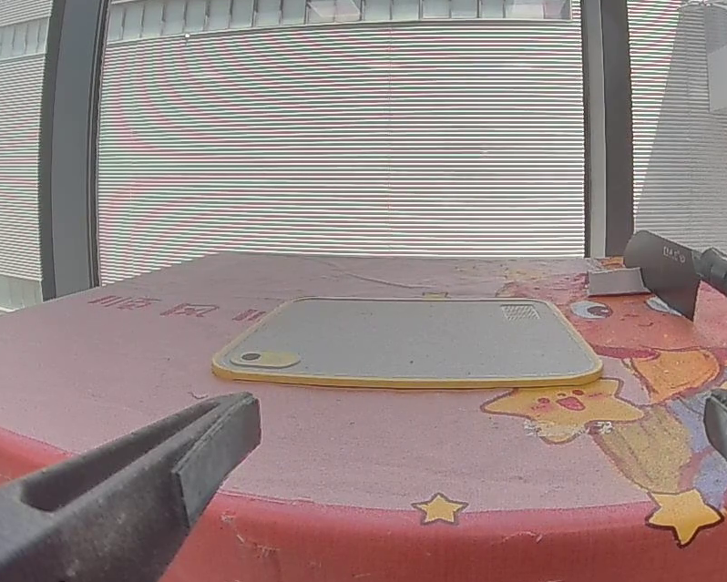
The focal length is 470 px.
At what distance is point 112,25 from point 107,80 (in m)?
0.147

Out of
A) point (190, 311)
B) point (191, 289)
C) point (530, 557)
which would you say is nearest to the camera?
point (530, 557)

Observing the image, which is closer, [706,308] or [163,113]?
[706,308]

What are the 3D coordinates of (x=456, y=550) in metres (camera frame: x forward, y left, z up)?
(0.137, -0.024, -0.078)

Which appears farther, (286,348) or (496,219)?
(496,219)

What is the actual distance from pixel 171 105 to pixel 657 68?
1126 mm

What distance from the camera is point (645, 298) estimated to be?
0.364 metres

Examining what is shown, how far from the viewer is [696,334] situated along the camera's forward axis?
266 millimetres

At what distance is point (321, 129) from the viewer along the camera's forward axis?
0.999 m

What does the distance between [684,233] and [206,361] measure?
1.012 m

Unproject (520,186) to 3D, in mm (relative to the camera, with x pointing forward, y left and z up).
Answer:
(934, -323, 211)

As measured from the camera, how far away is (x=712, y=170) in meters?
0.843

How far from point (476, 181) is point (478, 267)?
45.9cm

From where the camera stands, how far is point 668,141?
850 millimetres

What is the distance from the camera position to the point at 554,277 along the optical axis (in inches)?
18.57

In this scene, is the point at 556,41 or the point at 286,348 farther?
the point at 556,41

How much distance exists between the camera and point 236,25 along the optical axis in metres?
0.989

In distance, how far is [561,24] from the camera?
82.6 centimetres

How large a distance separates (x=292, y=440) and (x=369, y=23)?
37.64 inches

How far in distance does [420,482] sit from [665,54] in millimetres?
1049

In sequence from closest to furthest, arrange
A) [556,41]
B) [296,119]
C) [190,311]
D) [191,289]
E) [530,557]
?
[530,557], [190,311], [191,289], [556,41], [296,119]

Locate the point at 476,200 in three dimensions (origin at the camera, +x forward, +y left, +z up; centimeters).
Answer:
(96.3, -23.2, 18.4)

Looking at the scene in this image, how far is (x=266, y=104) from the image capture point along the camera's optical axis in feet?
3.326
